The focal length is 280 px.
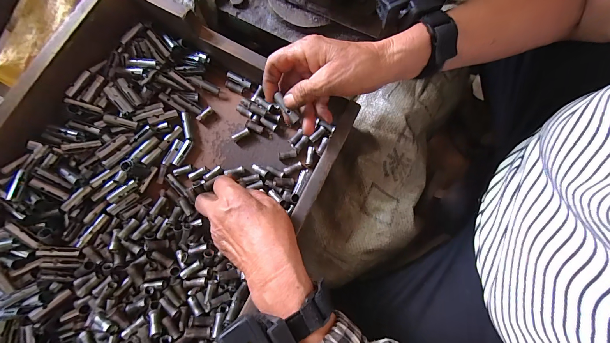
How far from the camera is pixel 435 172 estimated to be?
0.81 meters

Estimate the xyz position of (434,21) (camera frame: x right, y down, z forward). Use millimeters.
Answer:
(121, -140, 263)

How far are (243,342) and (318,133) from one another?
0.26m

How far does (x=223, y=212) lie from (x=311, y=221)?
14.2cm

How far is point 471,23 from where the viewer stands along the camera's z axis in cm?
27.2

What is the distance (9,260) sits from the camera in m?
0.30

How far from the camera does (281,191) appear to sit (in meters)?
0.36

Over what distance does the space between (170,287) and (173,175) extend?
0.13 m

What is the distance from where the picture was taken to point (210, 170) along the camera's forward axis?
1.207 feet

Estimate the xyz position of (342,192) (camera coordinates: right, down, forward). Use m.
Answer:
(0.051, 0.029, 0.383)

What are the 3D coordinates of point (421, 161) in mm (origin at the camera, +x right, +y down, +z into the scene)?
(160, -14, 387)

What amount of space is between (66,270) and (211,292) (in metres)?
0.16

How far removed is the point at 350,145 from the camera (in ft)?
1.31

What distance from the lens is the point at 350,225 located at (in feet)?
1.20

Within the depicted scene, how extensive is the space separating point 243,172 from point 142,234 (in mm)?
137

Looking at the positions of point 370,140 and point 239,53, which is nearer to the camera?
point 239,53

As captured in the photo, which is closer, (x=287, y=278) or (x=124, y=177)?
(x=287, y=278)

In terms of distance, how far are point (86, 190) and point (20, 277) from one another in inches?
4.26

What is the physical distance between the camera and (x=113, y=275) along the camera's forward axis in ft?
1.02

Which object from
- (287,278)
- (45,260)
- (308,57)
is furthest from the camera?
(45,260)

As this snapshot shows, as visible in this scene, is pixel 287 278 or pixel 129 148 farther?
pixel 129 148

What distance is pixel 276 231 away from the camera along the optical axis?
25.4 centimetres

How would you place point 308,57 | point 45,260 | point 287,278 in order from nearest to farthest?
1. point 287,278
2. point 308,57
3. point 45,260
